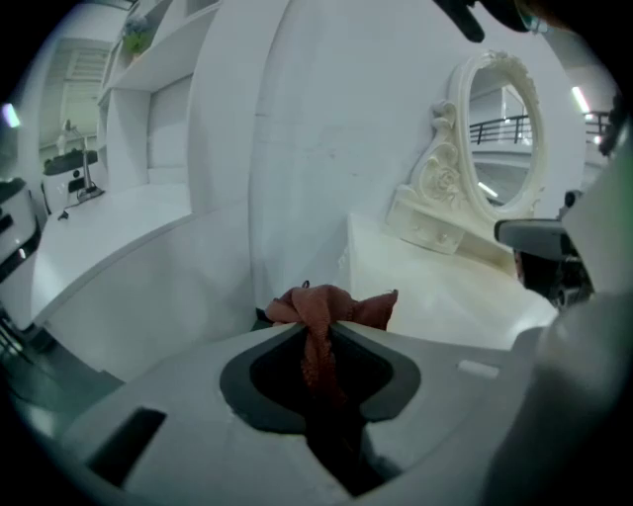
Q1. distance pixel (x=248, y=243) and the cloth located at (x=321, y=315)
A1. Roughly 537mm.

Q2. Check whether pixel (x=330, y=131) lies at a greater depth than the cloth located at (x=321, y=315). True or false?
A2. True.

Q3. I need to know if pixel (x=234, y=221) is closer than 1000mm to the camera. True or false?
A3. True.

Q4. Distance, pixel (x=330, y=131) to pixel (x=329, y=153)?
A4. Roughly 61mm.

